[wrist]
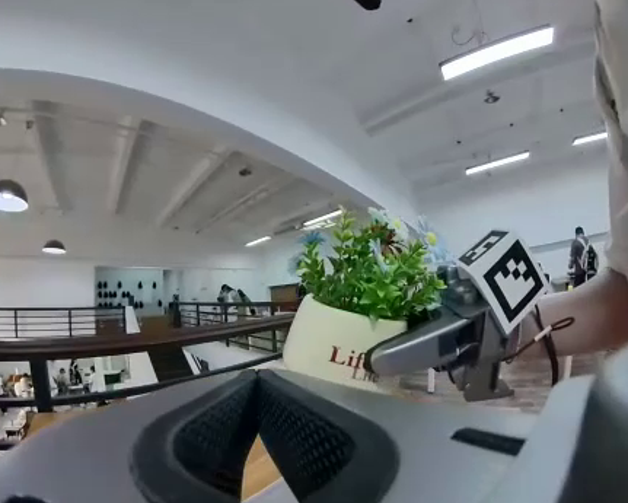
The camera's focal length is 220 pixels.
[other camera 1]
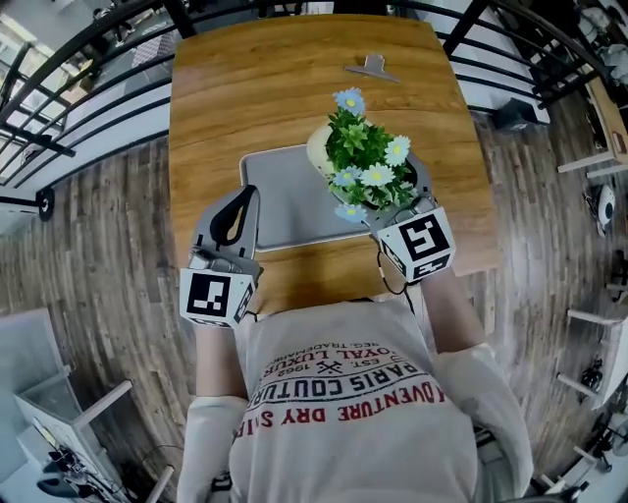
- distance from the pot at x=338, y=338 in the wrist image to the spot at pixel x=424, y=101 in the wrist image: 3.58 metres.
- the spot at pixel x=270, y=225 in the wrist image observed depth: 6.13 metres.
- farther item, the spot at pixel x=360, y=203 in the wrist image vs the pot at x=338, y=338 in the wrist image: The spot at pixel x=360, y=203 in the wrist image.
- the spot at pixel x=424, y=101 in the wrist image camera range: 2.67 metres.
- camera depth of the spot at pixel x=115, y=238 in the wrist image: 4.05 metres.
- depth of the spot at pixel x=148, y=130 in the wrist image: 2.46 metres.
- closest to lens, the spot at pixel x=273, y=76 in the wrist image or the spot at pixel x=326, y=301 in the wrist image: The spot at pixel x=326, y=301 in the wrist image.
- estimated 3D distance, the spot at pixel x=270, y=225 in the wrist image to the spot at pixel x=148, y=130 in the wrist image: 4.00 metres.
